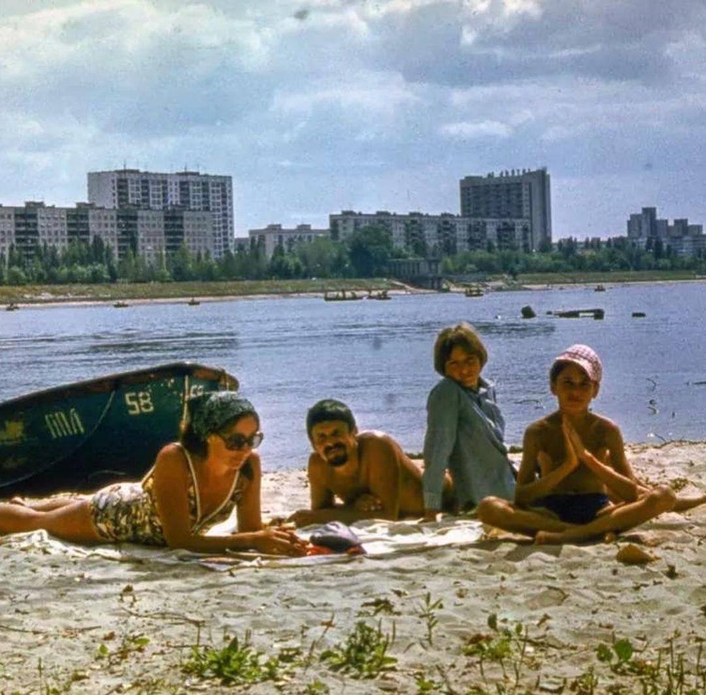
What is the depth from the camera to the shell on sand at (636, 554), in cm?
604.3
